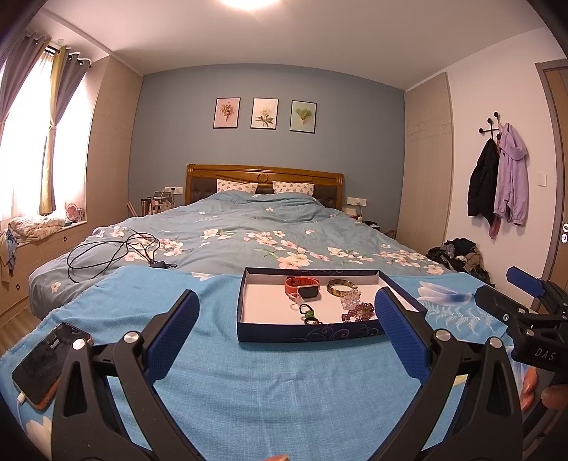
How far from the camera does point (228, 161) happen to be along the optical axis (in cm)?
235.9

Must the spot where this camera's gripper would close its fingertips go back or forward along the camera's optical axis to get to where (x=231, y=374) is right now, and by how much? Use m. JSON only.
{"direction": "forward", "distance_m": 0.065}

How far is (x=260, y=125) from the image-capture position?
2296 millimetres

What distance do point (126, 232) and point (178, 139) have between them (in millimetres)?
1812

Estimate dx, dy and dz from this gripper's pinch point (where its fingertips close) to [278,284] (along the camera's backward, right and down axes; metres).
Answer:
(-0.298, -0.016, 0.077)

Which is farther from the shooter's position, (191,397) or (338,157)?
(338,157)

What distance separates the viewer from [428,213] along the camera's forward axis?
6.611ft

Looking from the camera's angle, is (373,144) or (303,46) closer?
(303,46)

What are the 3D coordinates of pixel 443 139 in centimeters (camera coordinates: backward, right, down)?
(-169.3, 162.0, -91.9)

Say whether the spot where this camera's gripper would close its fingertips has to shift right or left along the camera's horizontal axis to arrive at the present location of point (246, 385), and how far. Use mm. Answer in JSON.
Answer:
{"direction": "left", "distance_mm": 42}

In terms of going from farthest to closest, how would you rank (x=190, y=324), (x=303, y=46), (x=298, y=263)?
(x=303, y=46), (x=298, y=263), (x=190, y=324)

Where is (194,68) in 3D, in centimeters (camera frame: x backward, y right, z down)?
(-205.1, -118.7, -204.3)

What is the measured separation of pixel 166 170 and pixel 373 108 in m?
2.69

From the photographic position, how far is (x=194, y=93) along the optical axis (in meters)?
2.14

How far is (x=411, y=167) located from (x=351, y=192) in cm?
86.7

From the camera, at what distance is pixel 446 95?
4.886 ft

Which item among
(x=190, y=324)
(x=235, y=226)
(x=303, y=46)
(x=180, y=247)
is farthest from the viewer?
(x=303, y=46)

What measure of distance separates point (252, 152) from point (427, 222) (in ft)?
6.91

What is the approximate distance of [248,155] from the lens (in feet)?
7.74

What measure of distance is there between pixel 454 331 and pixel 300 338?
0.27 meters

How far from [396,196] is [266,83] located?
2.15m

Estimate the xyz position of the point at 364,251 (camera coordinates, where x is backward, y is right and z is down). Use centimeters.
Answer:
(-103.9, 38.5, 11.4)

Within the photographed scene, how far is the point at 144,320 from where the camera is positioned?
0.24 meters

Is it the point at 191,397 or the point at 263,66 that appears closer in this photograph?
the point at 191,397

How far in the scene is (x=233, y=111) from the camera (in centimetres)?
223.3

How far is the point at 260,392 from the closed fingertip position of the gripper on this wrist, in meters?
0.14

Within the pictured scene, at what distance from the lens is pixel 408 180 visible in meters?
2.40
